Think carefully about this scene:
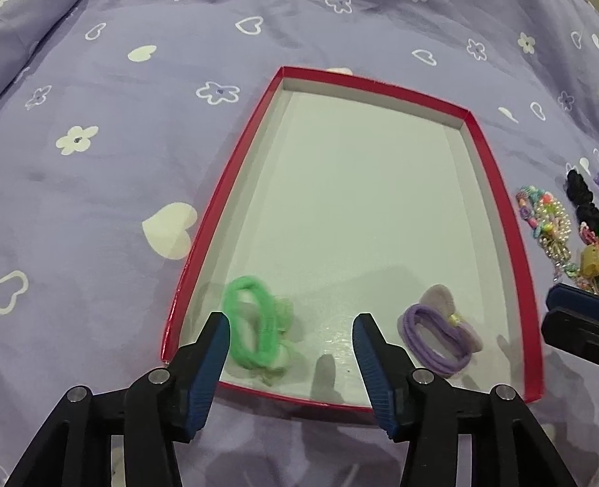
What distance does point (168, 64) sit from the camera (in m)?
0.26

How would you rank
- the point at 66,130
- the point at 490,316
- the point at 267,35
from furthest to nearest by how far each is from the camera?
1. the point at 267,35
2. the point at 66,130
3. the point at 490,316

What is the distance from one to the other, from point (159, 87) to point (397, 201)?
0.817 feet

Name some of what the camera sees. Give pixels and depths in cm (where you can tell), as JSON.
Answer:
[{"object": "bow", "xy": [438, 337], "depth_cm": 15.6}, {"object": "green hair tie", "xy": [257, 328]}, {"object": "black scrunchie", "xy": [583, 199]}]

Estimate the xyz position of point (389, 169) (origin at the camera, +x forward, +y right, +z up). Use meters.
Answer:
(0.231, 0.074, 0.061)

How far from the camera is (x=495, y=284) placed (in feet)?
0.59

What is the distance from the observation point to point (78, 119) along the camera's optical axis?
0.21m

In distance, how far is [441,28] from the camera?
341 mm

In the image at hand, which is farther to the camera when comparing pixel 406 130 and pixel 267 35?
pixel 267 35

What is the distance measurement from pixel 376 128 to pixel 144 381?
268 millimetres

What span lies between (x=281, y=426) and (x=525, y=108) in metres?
0.53

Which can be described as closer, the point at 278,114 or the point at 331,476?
the point at 331,476

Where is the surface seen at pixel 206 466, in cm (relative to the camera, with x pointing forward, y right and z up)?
(10.8, -4.4, -10.9)

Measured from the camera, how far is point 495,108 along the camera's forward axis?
30.8cm

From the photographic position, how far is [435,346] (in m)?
0.15

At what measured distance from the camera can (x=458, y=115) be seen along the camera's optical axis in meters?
0.27

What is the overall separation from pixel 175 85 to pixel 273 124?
0.11 metres

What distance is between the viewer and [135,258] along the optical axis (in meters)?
0.16
